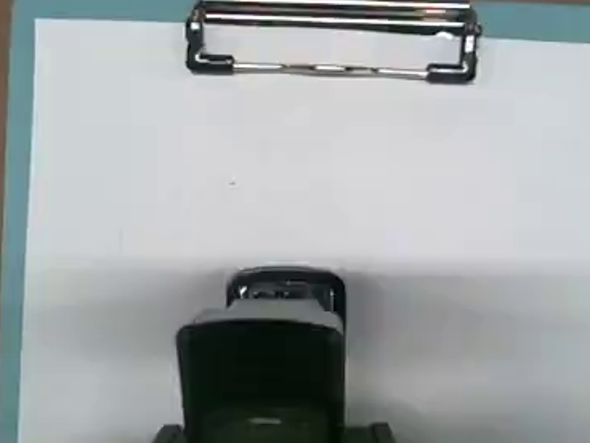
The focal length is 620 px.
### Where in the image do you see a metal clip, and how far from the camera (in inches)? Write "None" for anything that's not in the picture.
(x=334, y=32), 8.2 inches

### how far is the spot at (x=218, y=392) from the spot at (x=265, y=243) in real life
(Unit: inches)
3.8 inches

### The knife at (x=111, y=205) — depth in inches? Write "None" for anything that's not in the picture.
None

